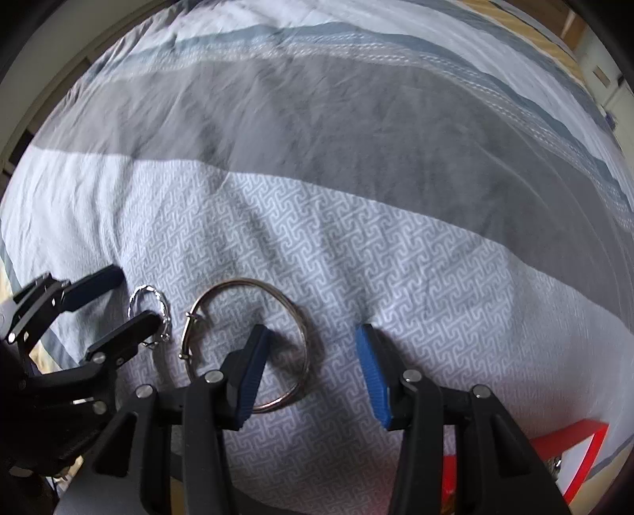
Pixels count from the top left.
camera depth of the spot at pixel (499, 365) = 0.098 metres
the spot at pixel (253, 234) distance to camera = 0.123 metres
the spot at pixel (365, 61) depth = 0.158 metres
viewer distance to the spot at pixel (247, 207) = 0.127 metres
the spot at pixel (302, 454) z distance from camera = 0.094 metres
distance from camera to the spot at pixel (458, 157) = 0.126 metres
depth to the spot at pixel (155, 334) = 0.113 metres
